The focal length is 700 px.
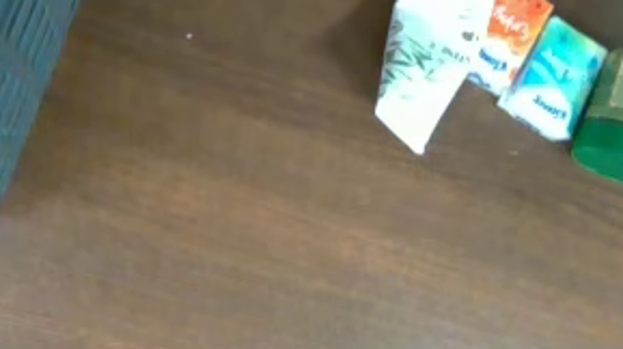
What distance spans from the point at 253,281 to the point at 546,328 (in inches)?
8.36

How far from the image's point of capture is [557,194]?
0.51 m

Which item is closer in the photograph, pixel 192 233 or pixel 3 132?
pixel 3 132

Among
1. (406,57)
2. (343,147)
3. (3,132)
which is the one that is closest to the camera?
(3,132)

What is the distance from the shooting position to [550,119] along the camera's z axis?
484 mm

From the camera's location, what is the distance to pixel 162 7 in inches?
18.31

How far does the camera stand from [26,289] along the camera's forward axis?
1.463ft

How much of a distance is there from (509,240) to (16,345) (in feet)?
1.09

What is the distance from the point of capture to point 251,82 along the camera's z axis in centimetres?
47.3

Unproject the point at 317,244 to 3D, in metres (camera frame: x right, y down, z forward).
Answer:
(0.005, 0.046, 0.478)

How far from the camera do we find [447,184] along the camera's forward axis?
1.624ft

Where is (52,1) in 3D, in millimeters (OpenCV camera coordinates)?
(-123, -83, 332)

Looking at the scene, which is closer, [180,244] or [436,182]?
[180,244]

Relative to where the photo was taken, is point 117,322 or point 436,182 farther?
point 436,182

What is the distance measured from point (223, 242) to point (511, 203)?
206 mm

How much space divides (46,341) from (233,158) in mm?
161

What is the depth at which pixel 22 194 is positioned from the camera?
0.45 m

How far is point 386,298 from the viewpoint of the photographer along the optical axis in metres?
0.48

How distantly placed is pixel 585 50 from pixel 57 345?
1.324 ft

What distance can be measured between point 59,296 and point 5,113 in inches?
6.39

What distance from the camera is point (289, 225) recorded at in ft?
1.56

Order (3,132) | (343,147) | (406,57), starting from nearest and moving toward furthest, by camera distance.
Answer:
(3,132) < (406,57) < (343,147)

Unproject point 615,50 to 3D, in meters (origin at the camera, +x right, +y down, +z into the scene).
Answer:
(0.234, -0.095, 0.523)
